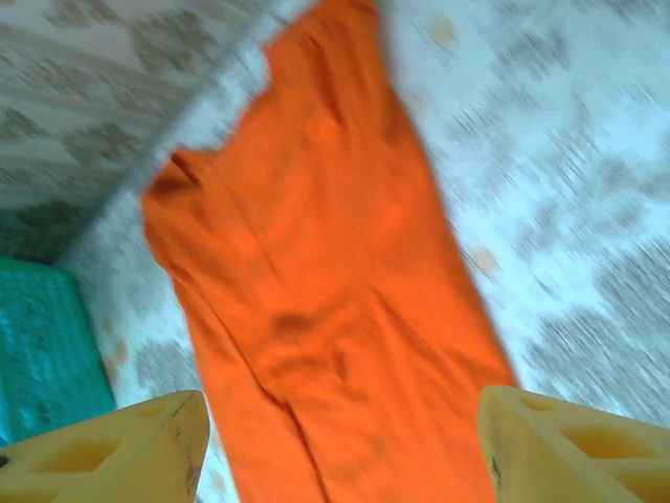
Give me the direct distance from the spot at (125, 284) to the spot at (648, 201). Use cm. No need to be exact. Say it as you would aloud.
forty-four centimetres
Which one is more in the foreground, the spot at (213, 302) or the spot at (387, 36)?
the spot at (387, 36)
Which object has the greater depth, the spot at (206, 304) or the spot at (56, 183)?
the spot at (56, 183)
